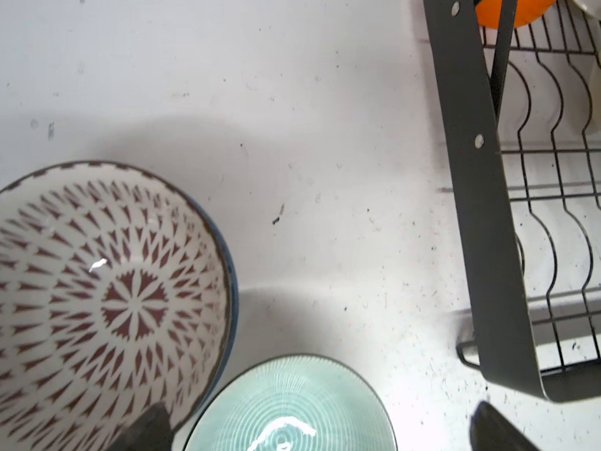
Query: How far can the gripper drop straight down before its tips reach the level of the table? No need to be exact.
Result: 143 millimetres
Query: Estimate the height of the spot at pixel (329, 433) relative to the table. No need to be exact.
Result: 16 millimetres
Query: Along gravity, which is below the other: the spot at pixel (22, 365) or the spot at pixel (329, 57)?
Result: The spot at pixel (329, 57)
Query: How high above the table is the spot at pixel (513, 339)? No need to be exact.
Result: 60 millimetres
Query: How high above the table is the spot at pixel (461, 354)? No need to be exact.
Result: 0 millimetres
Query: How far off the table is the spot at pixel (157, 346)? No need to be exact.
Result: 49 millimetres
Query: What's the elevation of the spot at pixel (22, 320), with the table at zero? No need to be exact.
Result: 55 millimetres
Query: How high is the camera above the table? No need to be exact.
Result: 242 millimetres
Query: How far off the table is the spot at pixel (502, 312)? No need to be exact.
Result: 54 millimetres
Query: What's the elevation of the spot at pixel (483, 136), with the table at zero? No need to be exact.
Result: 60 millimetres
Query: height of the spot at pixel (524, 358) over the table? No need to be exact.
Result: 66 millimetres
